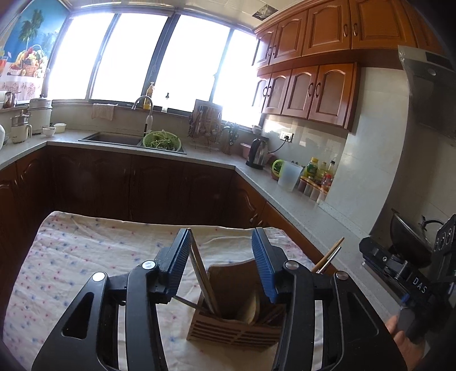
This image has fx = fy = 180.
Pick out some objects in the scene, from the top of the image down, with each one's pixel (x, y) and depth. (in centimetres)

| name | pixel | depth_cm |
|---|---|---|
| green colander | [162, 139] | 130.3 |
| kitchen sink | [126, 140] | 130.2 |
| electric kettle | [257, 157] | 133.5 |
| white plastic container | [290, 172] | 99.1 |
| wooden utensil holder | [232, 284] | 22.0 |

